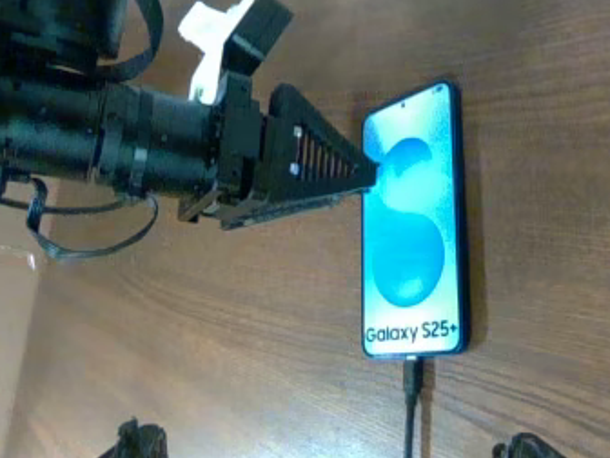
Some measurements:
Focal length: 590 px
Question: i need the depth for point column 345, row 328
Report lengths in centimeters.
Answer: Point column 345, row 328 sits about 38.5 centimeters away.

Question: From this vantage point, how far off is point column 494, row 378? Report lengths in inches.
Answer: 11.6 inches or so.

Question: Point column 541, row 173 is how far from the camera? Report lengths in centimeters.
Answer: Depth: 29.6 centimeters.

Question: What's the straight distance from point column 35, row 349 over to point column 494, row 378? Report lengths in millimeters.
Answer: About 763 millimeters, straight-line.

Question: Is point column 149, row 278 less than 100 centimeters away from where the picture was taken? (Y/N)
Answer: Y.

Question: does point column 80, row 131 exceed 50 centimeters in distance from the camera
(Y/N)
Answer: N.

